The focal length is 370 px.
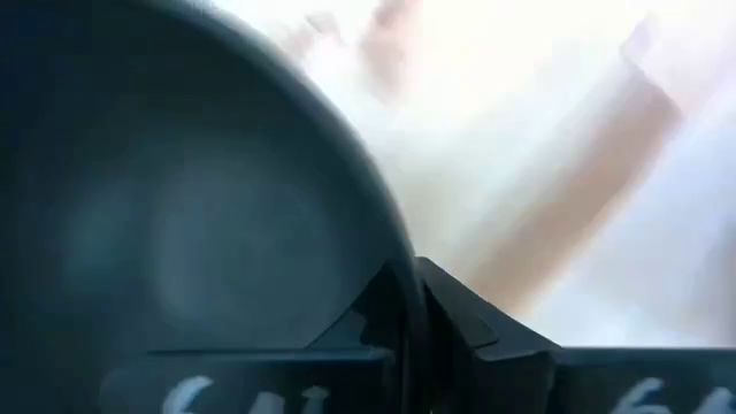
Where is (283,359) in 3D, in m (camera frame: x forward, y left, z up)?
(0.035, 0.008, -0.014)

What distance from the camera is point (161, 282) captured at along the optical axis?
5.44 inches

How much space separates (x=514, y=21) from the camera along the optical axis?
0.499ft

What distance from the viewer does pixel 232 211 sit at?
0.134 m

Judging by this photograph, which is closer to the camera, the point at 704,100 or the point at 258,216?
the point at 258,216

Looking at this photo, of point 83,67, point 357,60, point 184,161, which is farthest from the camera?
point 357,60

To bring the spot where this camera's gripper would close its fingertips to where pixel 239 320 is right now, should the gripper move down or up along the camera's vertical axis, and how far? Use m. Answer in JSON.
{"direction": "down", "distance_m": 0.022}

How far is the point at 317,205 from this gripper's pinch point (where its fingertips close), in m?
0.040

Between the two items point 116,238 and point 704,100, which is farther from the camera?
point 704,100

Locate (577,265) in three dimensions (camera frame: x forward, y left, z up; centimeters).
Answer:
(16.5, -9.2, -2.4)

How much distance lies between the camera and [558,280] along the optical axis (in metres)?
0.166

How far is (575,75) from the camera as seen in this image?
0.509ft

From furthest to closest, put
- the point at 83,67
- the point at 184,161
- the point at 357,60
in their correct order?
the point at 357,60, the point at 184,161, the point at 83,67

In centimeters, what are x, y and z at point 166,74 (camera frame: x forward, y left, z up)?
(11.1, 6.2, 4.1)

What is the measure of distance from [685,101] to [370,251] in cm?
15.1

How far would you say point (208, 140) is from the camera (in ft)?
0.410

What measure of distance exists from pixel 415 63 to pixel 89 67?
11.2 centimetres

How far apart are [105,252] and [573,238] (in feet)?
0.614

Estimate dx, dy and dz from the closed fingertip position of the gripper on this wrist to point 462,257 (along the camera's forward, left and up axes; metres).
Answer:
(0.054, -0.030, -0.001)

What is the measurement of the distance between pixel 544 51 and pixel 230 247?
5.84 inches

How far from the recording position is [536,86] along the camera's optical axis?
0.510ft

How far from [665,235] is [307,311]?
0.158 metres

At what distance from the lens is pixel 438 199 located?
0.527ft

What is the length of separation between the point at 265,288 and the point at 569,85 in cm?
14.8

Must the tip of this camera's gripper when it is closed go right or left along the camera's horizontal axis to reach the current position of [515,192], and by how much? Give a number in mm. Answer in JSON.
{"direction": "right", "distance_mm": 52}

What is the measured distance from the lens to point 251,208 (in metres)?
0.133

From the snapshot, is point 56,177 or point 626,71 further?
point 626,71
